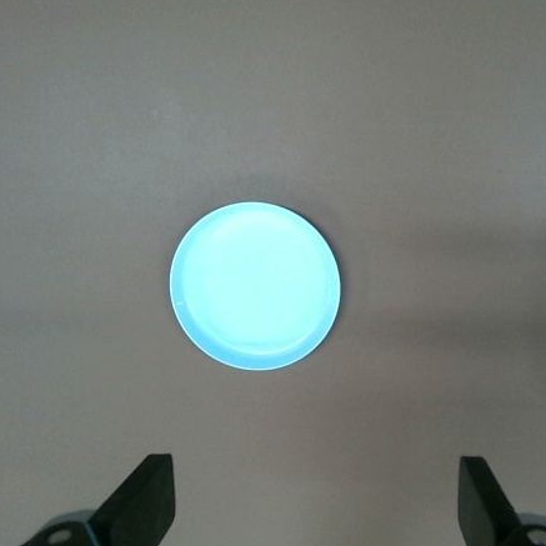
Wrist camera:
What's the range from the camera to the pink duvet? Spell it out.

Not visible.

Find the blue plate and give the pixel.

(x=255, y=286)

